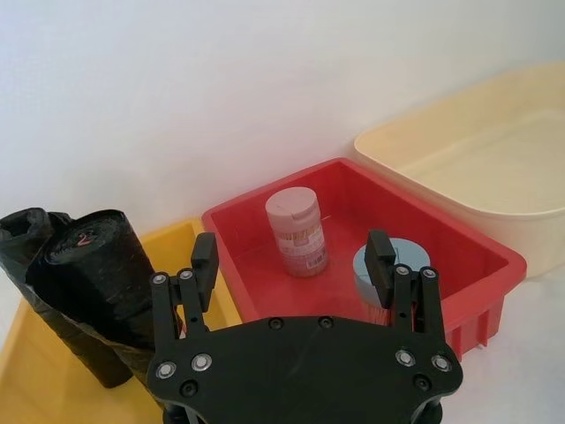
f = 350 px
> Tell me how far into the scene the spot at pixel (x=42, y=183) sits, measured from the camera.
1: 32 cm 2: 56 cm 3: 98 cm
1: 32 cm
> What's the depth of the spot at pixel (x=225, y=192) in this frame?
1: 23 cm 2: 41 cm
2: 41 cm
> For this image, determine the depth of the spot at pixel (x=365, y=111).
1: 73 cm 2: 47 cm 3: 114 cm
2: 47 cm
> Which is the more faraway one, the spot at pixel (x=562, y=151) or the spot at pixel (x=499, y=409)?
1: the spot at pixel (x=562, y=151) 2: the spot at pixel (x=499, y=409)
1: the spot at pixel (x=562, y=151)
